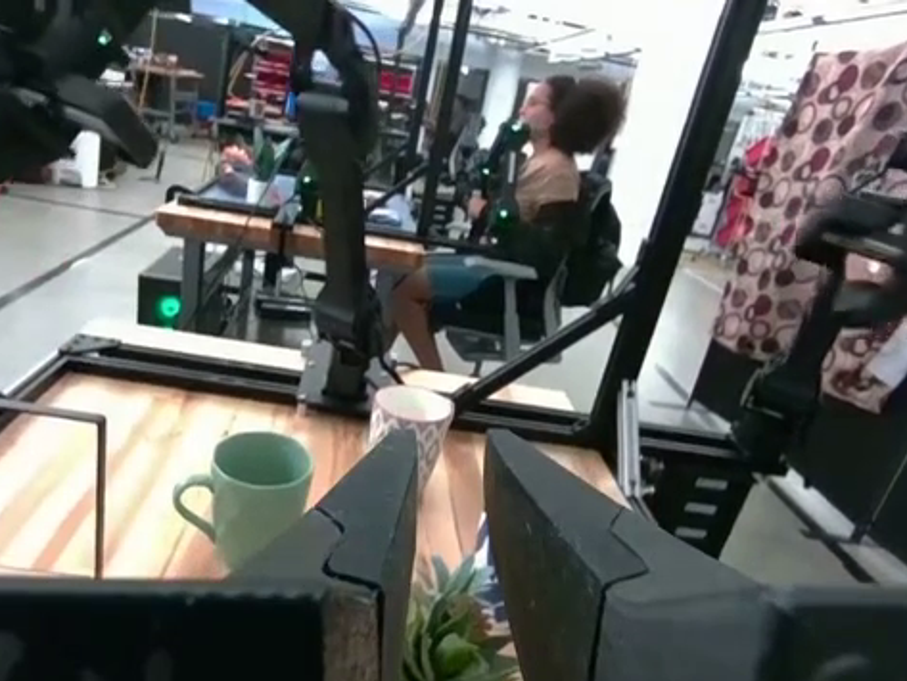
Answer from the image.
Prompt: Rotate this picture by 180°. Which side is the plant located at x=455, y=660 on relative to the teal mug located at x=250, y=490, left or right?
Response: left

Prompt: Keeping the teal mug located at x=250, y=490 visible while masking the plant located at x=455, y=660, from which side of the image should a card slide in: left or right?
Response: right

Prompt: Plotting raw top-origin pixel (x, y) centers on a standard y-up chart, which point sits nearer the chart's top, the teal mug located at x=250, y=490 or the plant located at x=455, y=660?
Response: the plant

